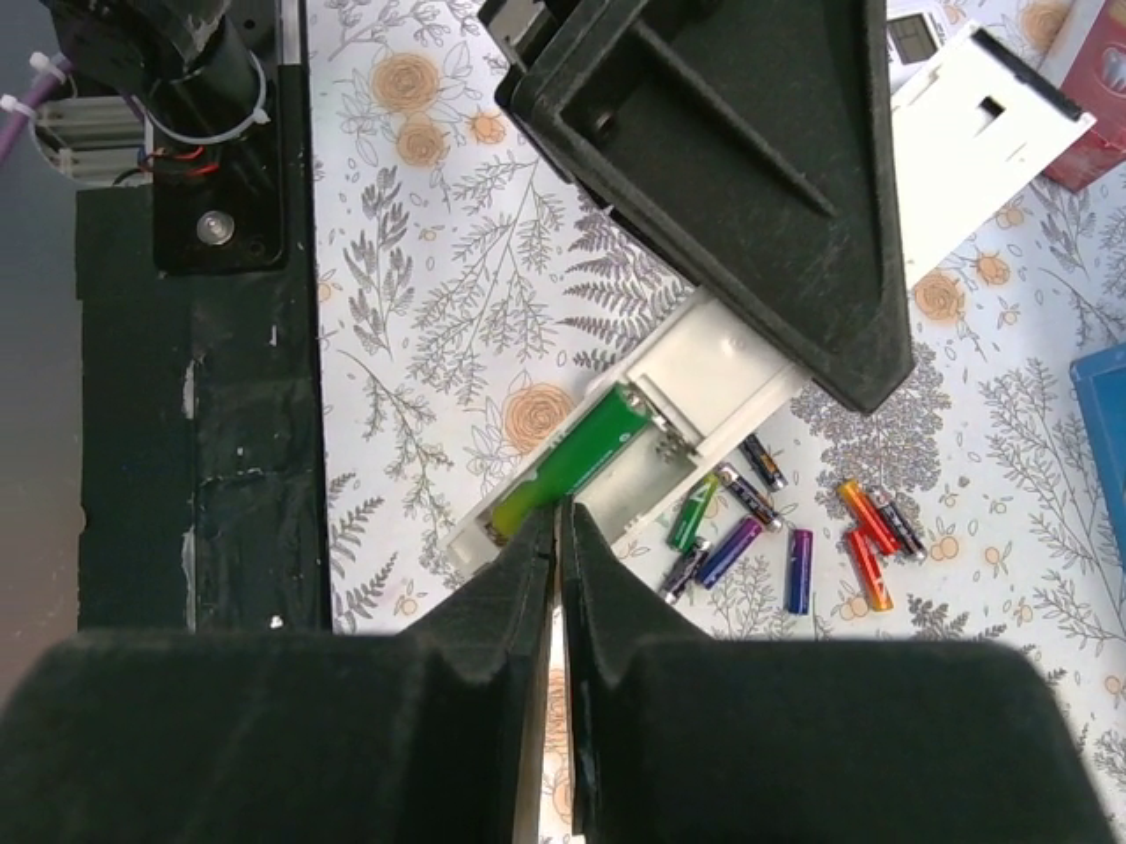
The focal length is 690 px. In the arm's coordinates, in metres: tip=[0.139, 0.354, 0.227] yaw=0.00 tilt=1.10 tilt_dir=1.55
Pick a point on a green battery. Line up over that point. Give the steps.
Green battery: at (620, 417)
Going straight down, the gripper lands at: (539, 559)
Error right in the picture ≈ 0.012 m
Error up in the picture ≈ 0.019 m
Picture right, in the arm's axes = (cos(yaw), sin(yaw)) = (cos(0.00), sin(0.00)) = (1.000, 0.000)
Picture up, in the arm's axes = (-sin(yaw), cos(yaw)) = (0.000, 1.000)
Move = error right * picture right + error up * picture up = 0.012 * (1.000, 0.000) + 0.019 * (0.000, 1.000) = (0.012, 0.019) m
Goal = tip + move = (0.139, 0.354) + (0.012, 0.019) = (0.151, 0.373) m
Length of the move = sqrt(0.012^2 + 0.019^2) = 0.022 m
Already lined up (within 0.02 m)? 0.022 >= 0.02, so no
